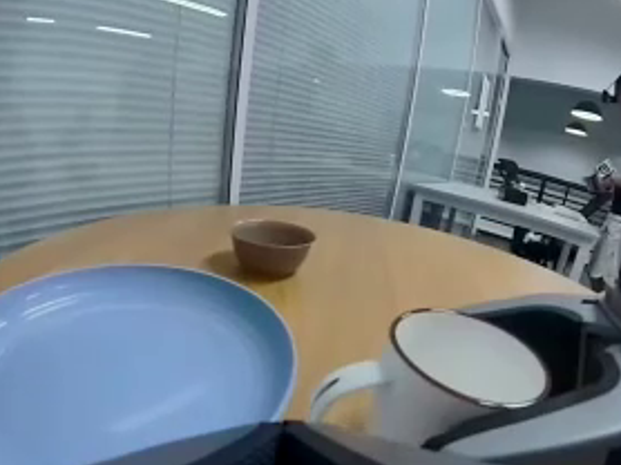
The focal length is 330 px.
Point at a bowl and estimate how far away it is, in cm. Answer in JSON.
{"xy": [271, 249], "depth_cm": 38.6}
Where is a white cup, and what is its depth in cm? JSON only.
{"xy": [432, 385], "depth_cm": 11.4}
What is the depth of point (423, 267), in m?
0.526
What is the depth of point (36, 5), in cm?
40.8
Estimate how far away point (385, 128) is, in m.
1.389
